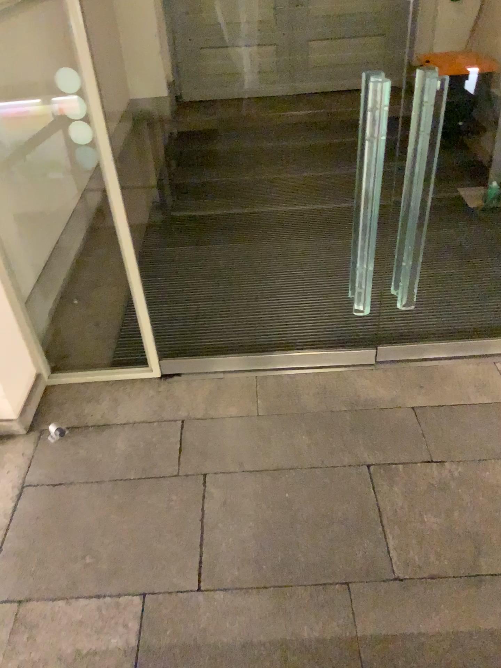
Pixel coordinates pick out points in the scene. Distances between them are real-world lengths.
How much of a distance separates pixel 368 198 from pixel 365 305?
575 mm

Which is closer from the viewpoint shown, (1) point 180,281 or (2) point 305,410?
(2) point 305,410

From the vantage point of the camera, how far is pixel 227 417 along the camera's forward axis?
289 centimetres

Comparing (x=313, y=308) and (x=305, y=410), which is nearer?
(x=305, y=410)

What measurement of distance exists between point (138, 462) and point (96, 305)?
4.78ft

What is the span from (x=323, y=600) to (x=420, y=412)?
1.15 metres

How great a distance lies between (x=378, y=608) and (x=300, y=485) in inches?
24.5

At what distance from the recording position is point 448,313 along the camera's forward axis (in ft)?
11.3

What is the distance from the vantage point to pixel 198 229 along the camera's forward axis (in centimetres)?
460

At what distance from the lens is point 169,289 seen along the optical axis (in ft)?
13.0

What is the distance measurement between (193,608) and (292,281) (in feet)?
7.68

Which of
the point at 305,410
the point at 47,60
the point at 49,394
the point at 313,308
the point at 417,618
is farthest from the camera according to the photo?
the point at 47,60

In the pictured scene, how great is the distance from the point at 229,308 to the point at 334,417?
1.18 m

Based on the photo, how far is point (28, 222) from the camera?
3.36 metres

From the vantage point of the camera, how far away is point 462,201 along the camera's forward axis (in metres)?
4.79

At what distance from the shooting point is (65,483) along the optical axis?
8.60 feet

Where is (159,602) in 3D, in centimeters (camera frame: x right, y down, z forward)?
(-35, 107, 213)

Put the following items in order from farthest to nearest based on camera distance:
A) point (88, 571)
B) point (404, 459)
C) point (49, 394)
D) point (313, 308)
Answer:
point (313, 308)
point (49, 394)
point (404, 459)
point (88, 571)

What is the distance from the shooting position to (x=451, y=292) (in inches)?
144

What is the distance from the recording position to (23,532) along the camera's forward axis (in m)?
2.41

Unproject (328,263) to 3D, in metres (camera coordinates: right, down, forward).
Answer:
(0.59, -0.47, 4.09)

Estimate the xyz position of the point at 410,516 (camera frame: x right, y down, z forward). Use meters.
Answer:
(0.69, 0.82, 2.37)

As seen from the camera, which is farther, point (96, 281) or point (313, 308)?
point (96, 281)
